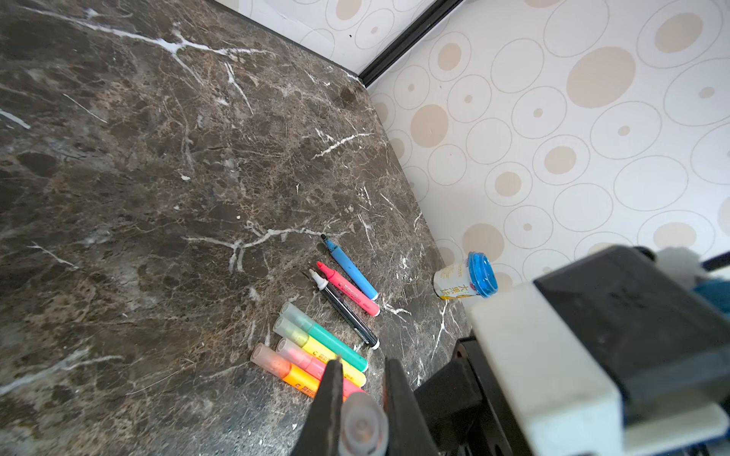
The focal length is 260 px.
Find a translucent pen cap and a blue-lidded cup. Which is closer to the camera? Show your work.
Translucent pen cap: at (292, 314), depth ≈ 26.2 cm
Blue-lidded cup: at (465, 279), depth ≈ 52.5 cm
Comparison: 26.2 < 52.5
Answer: translucent pen cap
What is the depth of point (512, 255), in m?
0.671
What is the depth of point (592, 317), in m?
0.061
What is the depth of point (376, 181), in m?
0.546
